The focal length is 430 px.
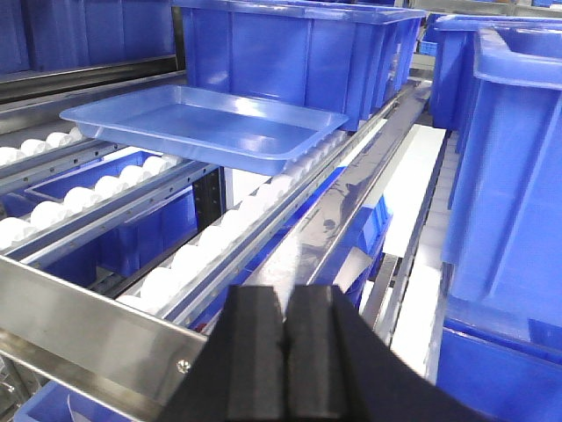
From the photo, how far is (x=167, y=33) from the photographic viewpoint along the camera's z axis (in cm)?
91.9

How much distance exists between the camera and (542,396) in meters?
0.77

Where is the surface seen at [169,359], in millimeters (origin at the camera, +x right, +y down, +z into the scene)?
(-62, 91, 246)

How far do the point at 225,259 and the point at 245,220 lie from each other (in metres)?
0.07

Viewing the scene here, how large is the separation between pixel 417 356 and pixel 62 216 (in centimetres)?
31.1

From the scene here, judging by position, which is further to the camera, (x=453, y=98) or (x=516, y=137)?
(x=453, y=98)

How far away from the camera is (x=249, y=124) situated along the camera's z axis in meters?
0.66

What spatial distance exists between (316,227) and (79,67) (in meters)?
0.63

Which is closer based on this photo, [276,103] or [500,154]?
[500,154]

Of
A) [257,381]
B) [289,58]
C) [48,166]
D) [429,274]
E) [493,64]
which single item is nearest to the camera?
[257,381]

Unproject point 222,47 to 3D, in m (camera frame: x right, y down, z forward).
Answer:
(-0.092, -0.241, 0.707)

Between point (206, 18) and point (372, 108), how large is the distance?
0.30m

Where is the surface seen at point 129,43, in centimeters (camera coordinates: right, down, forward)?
(-28.8, -29.3, 84.4)

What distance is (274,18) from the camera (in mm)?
651

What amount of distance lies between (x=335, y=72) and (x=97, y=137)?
13.30 inches

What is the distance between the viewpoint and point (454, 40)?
682 millimetres

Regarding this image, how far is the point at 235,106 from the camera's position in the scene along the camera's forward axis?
2.318 feet

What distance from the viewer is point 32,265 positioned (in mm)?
353

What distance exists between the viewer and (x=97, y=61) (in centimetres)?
81.0

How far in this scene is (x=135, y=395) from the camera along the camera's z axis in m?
0.28

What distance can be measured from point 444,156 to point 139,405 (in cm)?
53.5

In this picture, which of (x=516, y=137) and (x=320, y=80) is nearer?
(x=516, y=137)

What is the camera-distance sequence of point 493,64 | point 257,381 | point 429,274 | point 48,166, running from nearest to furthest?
point 257,381 → point 493,64 → point 429,274 → point 48,166
